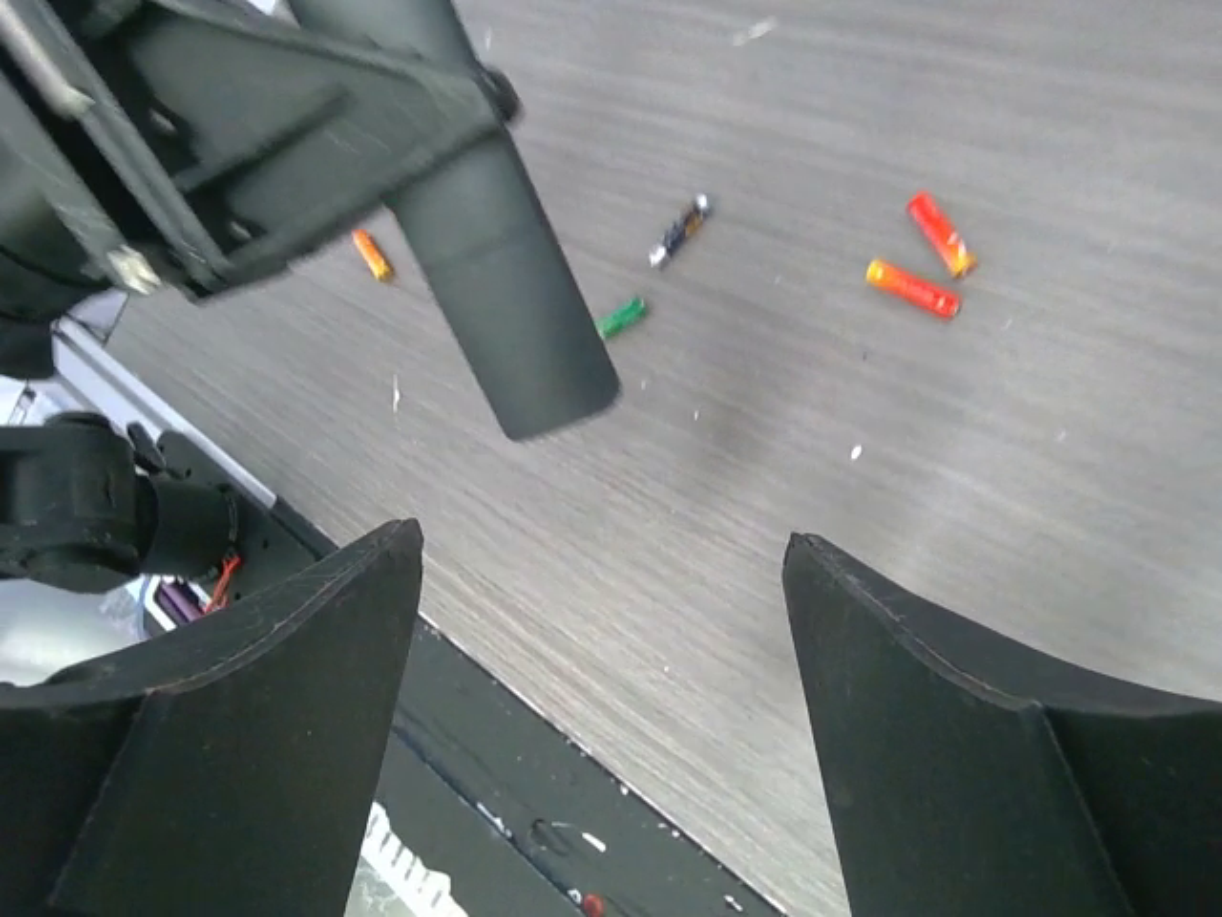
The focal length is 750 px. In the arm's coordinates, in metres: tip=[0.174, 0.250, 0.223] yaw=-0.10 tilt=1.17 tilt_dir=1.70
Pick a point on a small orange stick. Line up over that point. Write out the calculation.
Small orange stick: pixel (884, 276)
Spot straight below the gripper: (829, 598)
Error right in the picture ~ 0.036 m
Error up in the picture ~ 0.142 m
Picture right, in the arm's axes = (cos(yaw), sin(yaw)) = (cos(-0.10), sin(-0.10)) = (0.995, -0.100)
Picture up, in the arm's axes = (-sin(yaw), cos(yaw)) = (0.100, 0.995)
Move = error right * picture right + error up * picture up = 0.036 * (0.995, -0.100) + 0.142 * (0.100, 0.995) = (0.050, 0.138) m
New position = tip + move = (0.174, 0.250) + (0.050, 0.138) = (0.224, 0.388) m
Length of the move = sqrt(0.050**2 + 0.138**2) = 0.147 m
Lined up to begin with (within 0.02 m)? 0.147 >= 0.02, so no
